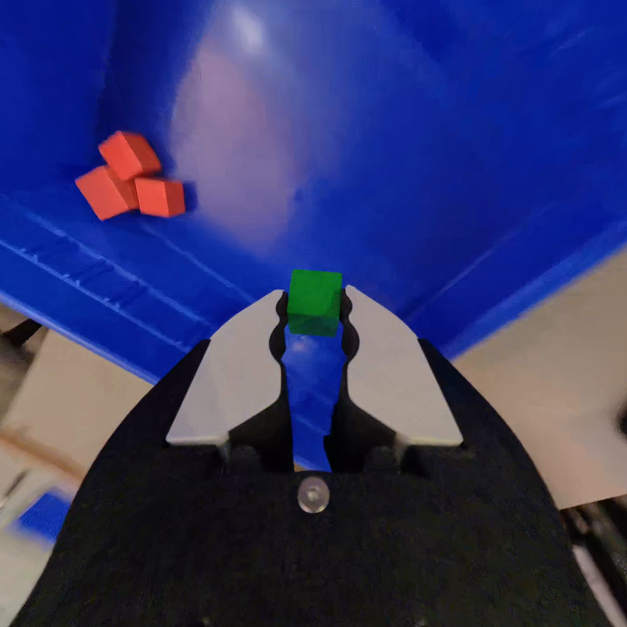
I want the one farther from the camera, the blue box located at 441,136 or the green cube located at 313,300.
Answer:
The blue box
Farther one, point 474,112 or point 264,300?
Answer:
Point 474,112
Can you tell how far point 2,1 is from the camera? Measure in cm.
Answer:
11.1 cm
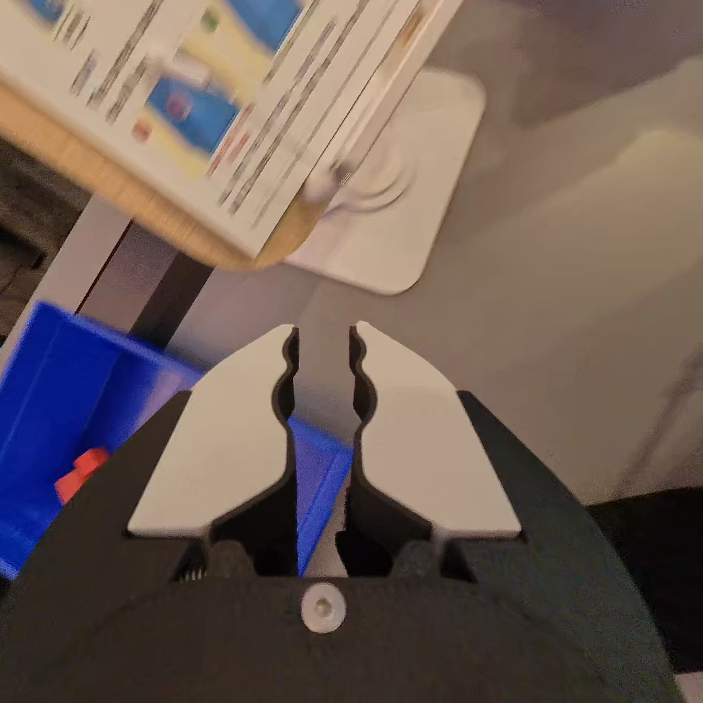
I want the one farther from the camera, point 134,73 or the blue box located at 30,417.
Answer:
The blue box located at 30,417
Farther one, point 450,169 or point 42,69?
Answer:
Point 450,169
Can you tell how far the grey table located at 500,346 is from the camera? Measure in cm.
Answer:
34.6 cm
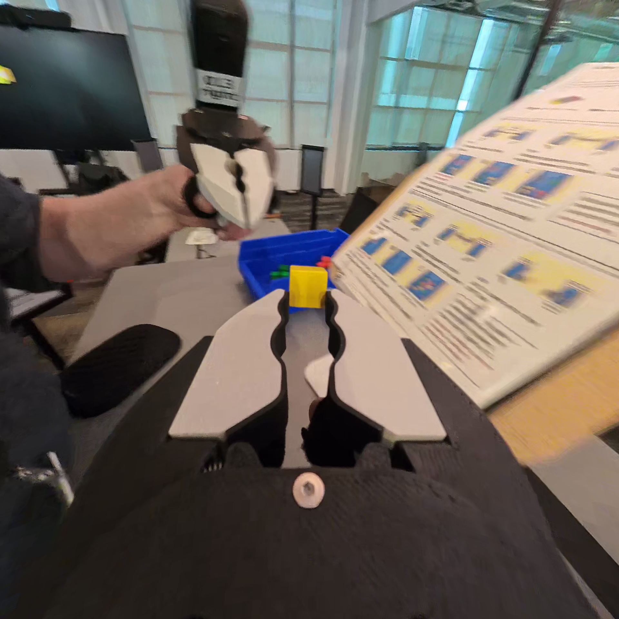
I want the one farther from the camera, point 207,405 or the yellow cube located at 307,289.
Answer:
The yellow cube located at 307,289
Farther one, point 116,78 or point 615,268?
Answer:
Point 116,78
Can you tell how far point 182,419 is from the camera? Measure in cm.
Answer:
6.6 cm
